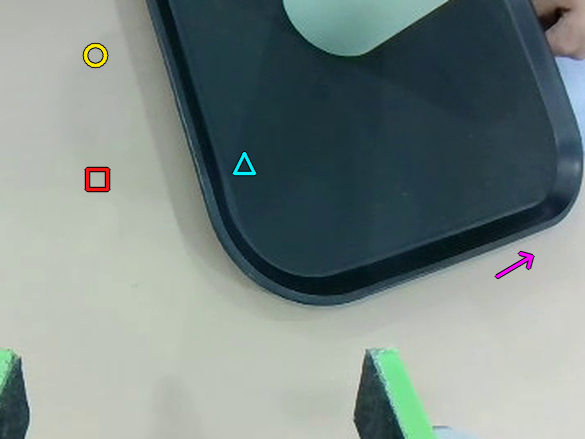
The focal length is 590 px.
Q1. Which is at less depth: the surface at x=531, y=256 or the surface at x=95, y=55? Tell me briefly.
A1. That would be the surface at x=95, y=55.

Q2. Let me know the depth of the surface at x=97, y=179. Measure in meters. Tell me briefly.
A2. 0.271 m, roughly.

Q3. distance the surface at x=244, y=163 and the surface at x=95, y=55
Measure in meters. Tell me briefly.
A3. Just about 0.094 m.

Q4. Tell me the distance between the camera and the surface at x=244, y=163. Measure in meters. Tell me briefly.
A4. 0.296 m, roughly.

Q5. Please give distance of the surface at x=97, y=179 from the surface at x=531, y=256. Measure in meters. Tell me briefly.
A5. 0.267 m

